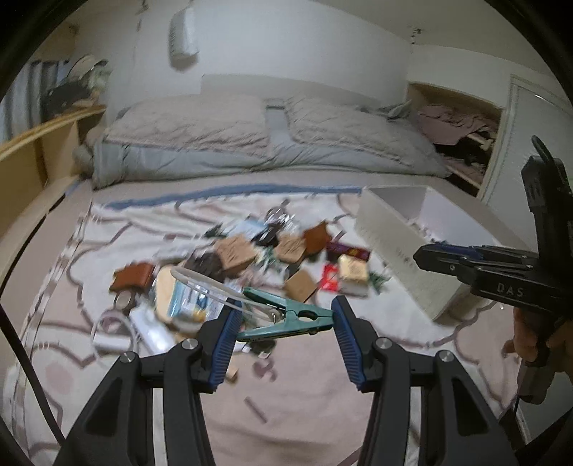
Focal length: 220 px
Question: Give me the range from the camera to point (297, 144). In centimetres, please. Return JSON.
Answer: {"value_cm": 85.2}

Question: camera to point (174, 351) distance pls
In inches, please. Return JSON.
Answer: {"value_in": 2.8}

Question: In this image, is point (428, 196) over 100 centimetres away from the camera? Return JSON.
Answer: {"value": false}

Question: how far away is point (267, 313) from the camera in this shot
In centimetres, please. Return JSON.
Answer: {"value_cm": 11.3}

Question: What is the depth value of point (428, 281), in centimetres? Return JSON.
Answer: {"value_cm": 32.1}

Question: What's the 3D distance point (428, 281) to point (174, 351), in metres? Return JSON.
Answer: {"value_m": 0.387}

